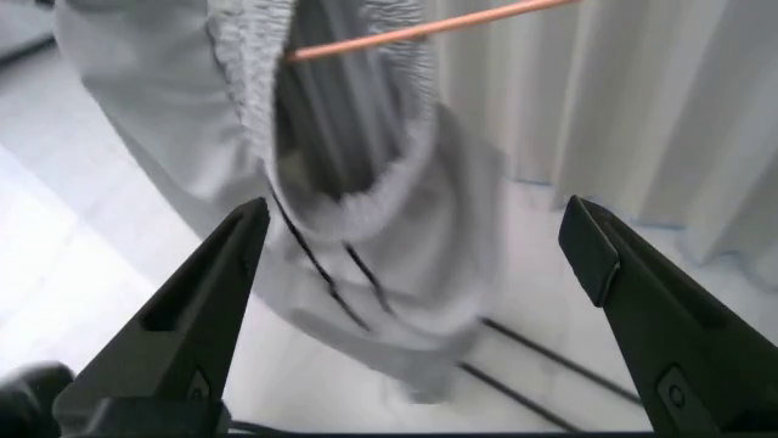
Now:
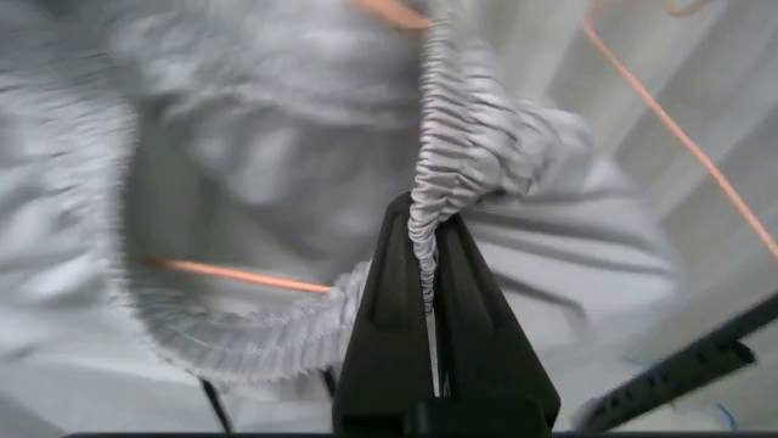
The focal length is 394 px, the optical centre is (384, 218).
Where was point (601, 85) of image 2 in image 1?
out of view
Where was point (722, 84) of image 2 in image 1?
out of view
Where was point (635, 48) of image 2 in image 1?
out of view
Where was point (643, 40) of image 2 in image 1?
out of view
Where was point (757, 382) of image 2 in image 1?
out of view
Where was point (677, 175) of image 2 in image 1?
out of view
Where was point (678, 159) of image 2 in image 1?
out of view
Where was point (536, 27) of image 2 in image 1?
out of view
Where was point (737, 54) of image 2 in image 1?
out of view
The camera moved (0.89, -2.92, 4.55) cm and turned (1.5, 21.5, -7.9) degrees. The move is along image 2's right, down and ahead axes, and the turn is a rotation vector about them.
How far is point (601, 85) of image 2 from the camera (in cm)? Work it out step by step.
Match in image 1: out of view, so can't triangulate
Depth ~ 88.0 cm
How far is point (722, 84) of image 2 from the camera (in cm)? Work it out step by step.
Match in image 1: out of view, so can't triangulate
Depth ~ 76.3 cm
